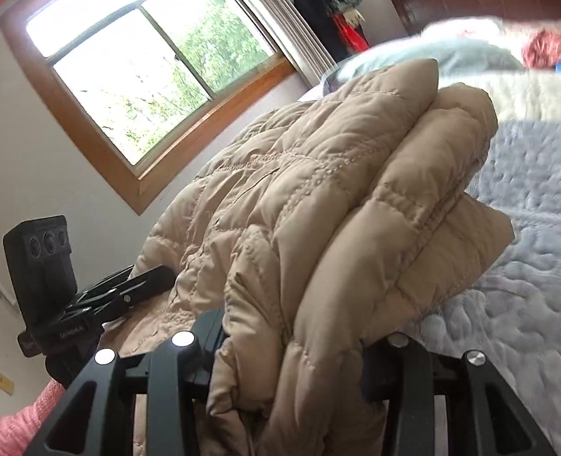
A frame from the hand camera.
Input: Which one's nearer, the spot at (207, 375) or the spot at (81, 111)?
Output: The spot at (207, 375)
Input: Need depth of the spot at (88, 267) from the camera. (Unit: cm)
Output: 117.5 cm
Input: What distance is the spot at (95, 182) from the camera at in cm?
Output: 116.5 cm
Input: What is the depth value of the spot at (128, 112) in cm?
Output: 125.6 cm
